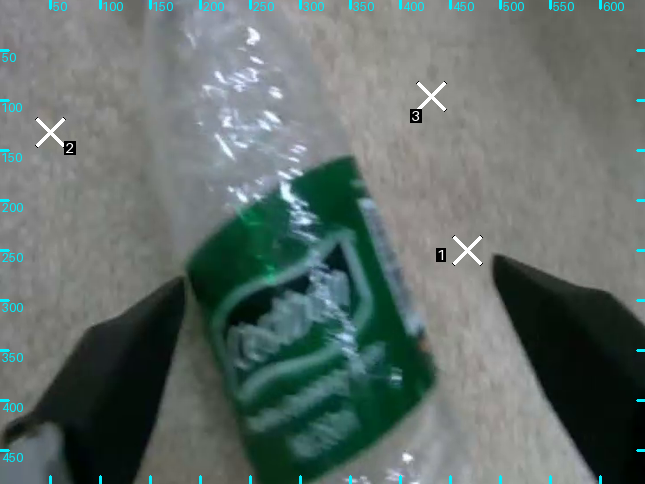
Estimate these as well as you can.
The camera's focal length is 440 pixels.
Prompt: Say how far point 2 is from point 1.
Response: ~7.1 inches

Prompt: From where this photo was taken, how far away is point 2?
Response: ~5.2 inches

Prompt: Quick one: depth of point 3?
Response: ~8.9 inches

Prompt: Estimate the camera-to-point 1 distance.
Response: ~8.6 inches

